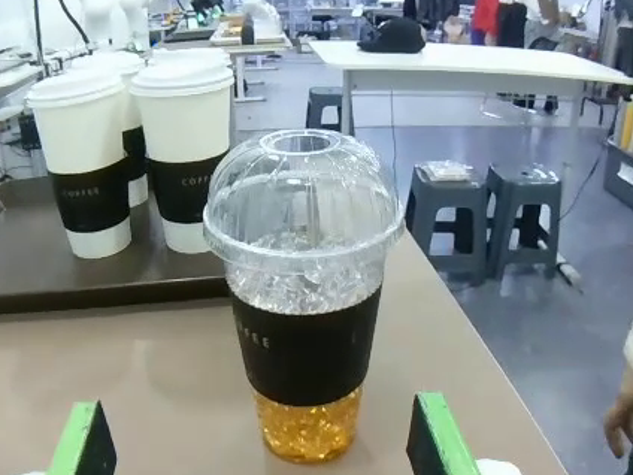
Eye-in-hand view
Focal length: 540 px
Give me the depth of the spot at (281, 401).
Close to 0.26 meters.
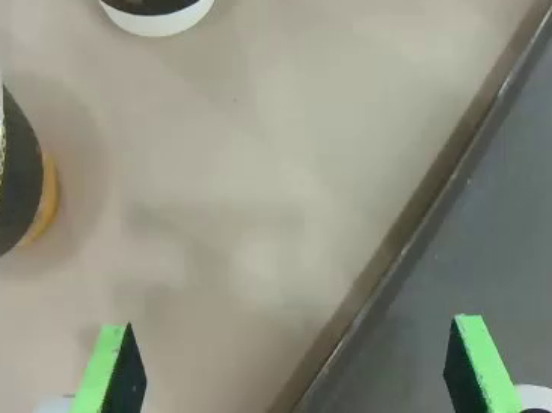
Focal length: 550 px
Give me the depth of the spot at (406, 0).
Close to 0.27 meters.
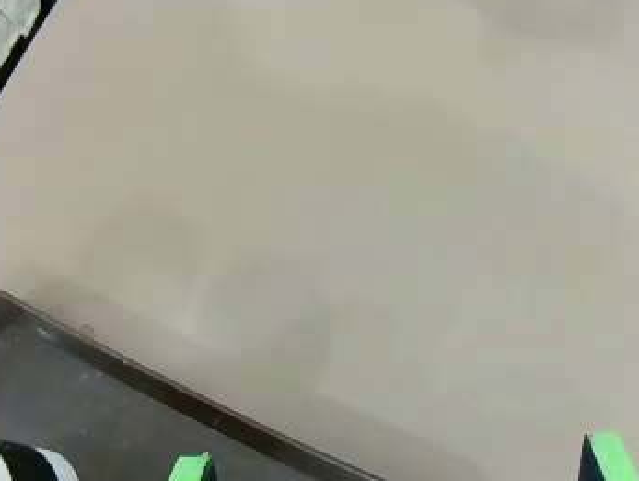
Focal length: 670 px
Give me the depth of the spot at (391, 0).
Close to 0.49 meters.
